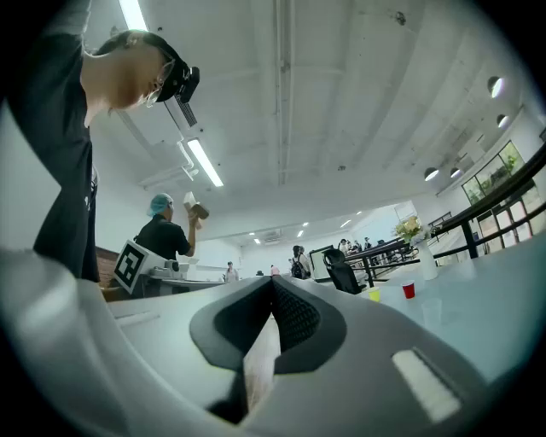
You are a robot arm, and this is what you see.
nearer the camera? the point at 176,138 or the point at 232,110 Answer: The point at 176,138
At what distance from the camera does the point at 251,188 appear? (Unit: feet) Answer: 12.5 ft
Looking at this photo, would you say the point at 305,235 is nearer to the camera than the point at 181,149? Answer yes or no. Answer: No
